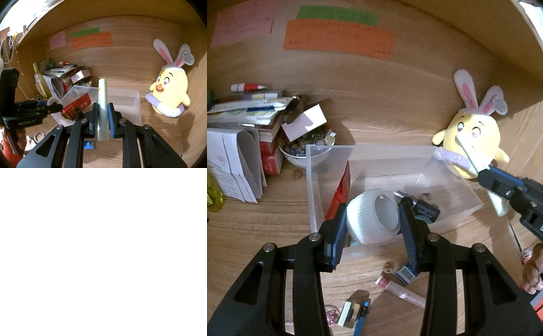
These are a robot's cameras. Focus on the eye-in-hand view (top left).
How far does the camera sit from the pale green tube at 102,98?
=> 12.4 cm.
Can you tell how far the spot at 84,48 is from the camera?
=> 34.4 cm.
Which is farther out, the spot at 152,75 or the spot at 107,130?
=> The spot at 152,75.
whats closer to the camera the spot at 38,46 or the spot at 139,61
=> The spot at 139,61.
Less than 14 cm from the camera: is that where the spot at 97,18 is? Write 1 for yes and 0 for no.
=> 0
What distance is the spot at 129,38 from the camera at?
=> 25.9 cm.
how far is it the pale green tube at 102,98 to the spot at 38,46
=> 57.1 cm.
